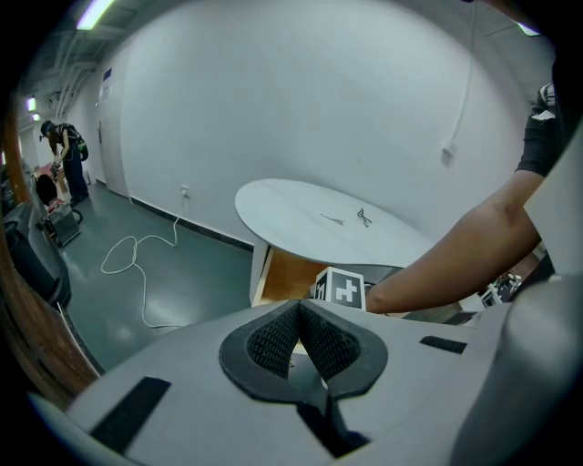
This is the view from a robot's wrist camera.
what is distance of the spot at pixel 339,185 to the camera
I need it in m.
Approximately 0.801 m
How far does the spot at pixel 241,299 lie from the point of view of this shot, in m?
Approximately 0.911 m
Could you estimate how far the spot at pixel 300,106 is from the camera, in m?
Approximately 0.601 m
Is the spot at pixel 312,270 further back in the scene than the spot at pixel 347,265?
Yes
